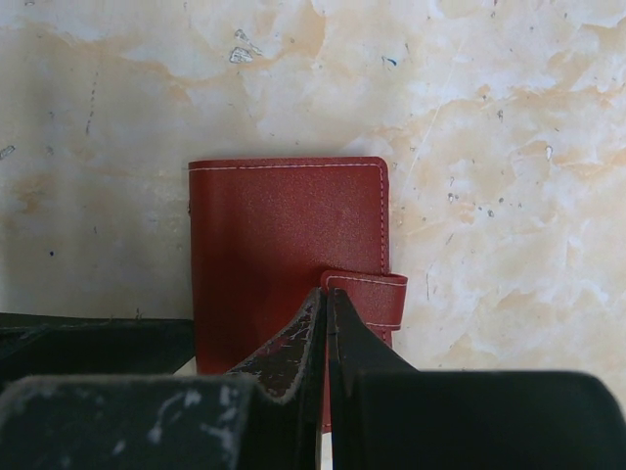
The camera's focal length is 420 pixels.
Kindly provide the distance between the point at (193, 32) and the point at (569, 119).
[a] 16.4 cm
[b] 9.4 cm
a

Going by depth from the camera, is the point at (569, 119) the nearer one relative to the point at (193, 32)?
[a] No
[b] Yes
a

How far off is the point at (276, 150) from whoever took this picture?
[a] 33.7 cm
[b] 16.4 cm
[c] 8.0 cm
b

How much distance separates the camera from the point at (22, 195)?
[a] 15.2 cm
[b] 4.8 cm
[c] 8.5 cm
a

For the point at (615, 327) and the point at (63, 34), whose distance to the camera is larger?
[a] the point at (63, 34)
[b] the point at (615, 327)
b

